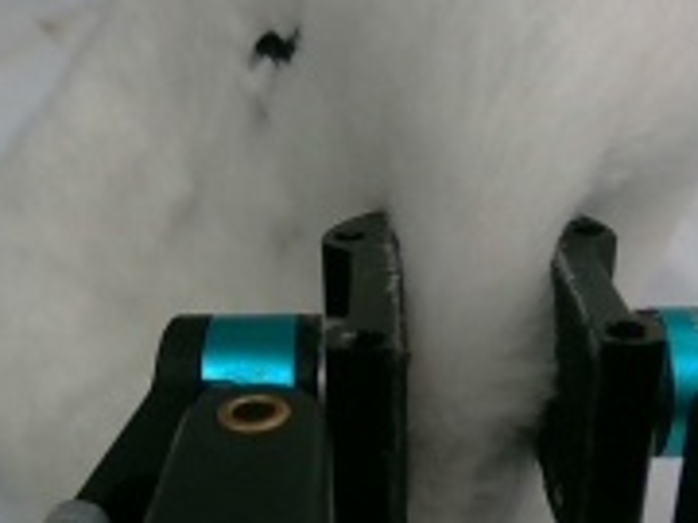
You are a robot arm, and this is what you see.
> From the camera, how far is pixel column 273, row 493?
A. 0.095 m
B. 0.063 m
B
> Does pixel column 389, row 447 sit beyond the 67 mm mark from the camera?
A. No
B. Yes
B
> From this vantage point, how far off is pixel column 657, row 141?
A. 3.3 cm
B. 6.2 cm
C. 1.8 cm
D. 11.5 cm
D
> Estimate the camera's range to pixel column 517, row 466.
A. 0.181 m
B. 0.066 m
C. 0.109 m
C
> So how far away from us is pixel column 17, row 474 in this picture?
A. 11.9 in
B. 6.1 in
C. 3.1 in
B
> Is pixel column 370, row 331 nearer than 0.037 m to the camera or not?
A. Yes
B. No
B
